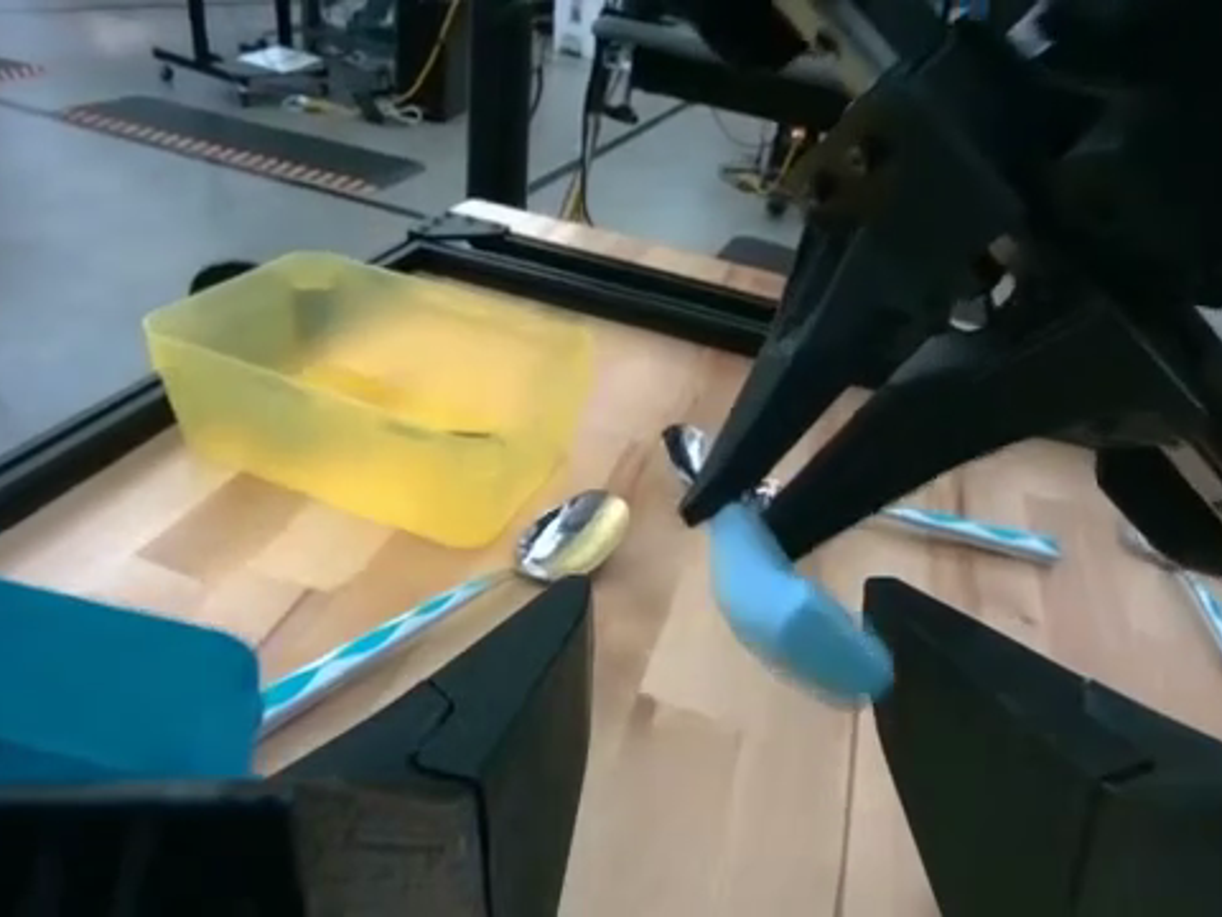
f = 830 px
Which of the light-blue handle @ (347, 663) and the yellow bin @ (398, 390) is at the front, depth-wise? light-blue handle
In the actual world, the yellow bin @ (398, 390) is how far from the light-blue handle @ (347, 663), in cm? Digits only. 21.3
Give an estimate of the overall length of the yellow bin @ (398, 390). Report lengths in cm. Digits only. 20.0
